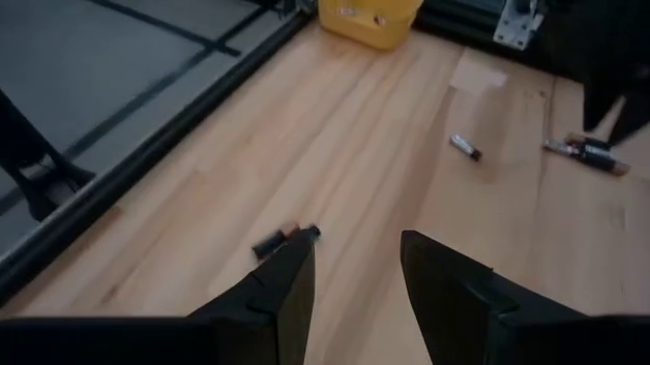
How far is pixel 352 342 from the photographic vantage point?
270 mm

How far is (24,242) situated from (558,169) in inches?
21.78

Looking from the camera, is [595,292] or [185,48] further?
[185,48]

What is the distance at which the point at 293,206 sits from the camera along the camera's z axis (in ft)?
1.12

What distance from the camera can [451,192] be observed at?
36.6cm

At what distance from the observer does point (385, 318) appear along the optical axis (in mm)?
282

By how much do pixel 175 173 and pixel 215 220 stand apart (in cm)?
7.7

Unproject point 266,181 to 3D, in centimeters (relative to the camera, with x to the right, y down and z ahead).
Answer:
(-6.2, -0.1, 35.9)

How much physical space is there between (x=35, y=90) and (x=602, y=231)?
218.4 centimetres

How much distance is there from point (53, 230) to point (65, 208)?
0.072 ft

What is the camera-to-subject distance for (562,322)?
0.142ft

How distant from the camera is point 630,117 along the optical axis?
298 mm

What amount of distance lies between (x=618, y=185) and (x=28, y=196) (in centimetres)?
159.1

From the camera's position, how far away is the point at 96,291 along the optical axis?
280 mm

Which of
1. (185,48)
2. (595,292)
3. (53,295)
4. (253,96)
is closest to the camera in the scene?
(53,295)

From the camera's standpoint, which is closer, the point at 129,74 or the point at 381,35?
the point at 381,35

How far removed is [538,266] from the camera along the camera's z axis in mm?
320

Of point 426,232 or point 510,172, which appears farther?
point 510,172

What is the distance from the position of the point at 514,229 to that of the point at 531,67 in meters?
0.32

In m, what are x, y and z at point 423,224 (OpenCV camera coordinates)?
(0.100, 0.043, 0.339)

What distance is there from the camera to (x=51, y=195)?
1.18 m

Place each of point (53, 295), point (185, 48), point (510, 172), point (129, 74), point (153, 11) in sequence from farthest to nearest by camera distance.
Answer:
point (153, 11) > point (185, 48) > point (129, 74) > point (510, 172) > point (53, 295)

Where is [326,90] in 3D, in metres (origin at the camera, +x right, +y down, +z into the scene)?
(0.002, -0.124, 0.454)
